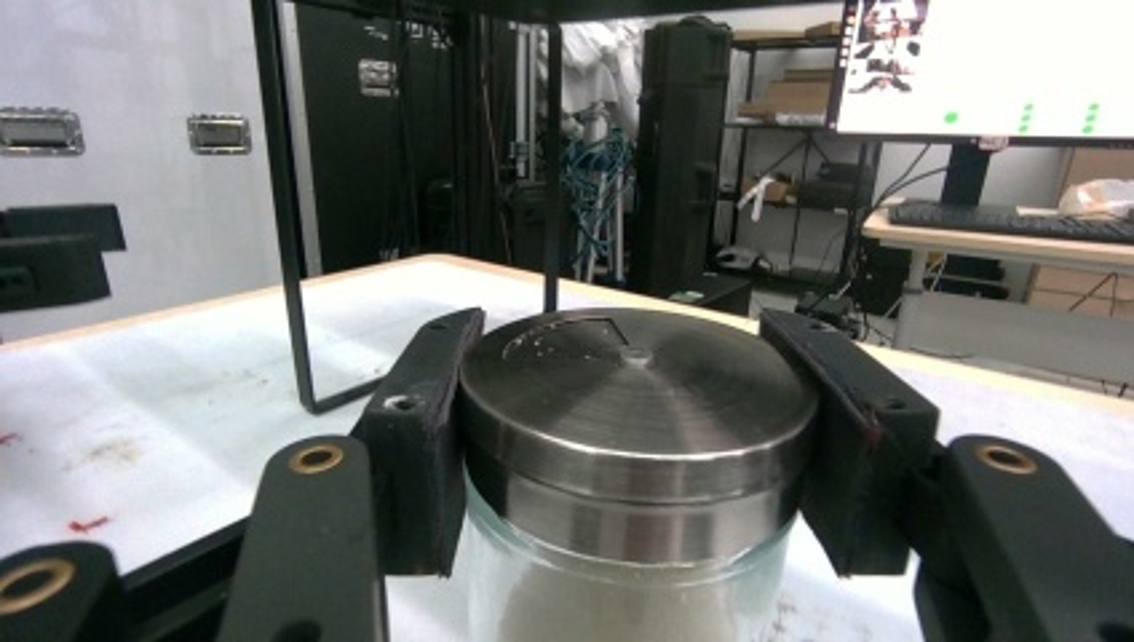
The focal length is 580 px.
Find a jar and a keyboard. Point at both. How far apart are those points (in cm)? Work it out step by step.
Jar: at (635, 410), depth: about 7.5 cm
Keyboard: at (993, 220), depth: about 109.8 cm
Gap across the image: about 82.8 cm
Depth gap = 109.8 - 7.5 = 102.3 cm
Straight-line distance = sqrt(gap across the image^2 + depth gap^2) = sqrt(82.8^2 + 102.3^2) = 131.6 cm
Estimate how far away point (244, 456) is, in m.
0.25
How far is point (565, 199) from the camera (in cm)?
214.4
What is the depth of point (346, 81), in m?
1.79
